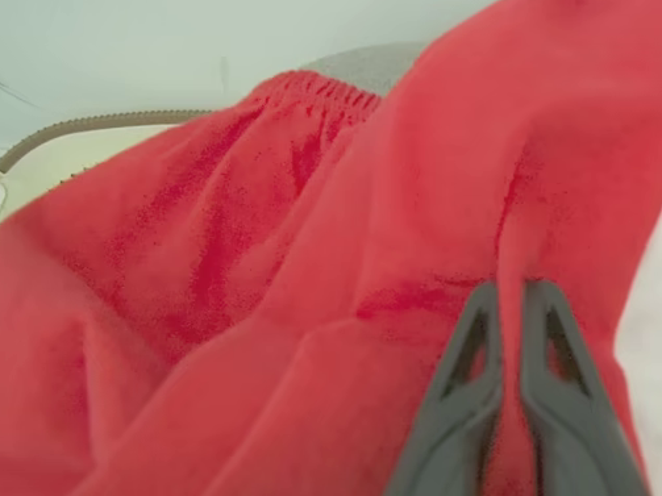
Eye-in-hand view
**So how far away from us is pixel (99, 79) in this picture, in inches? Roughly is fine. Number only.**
21

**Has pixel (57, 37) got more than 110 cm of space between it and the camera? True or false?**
False

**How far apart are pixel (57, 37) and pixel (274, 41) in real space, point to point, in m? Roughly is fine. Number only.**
0.15

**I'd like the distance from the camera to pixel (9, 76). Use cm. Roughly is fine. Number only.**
54

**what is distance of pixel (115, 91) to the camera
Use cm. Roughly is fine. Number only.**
53

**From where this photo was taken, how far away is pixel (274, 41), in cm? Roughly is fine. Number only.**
45

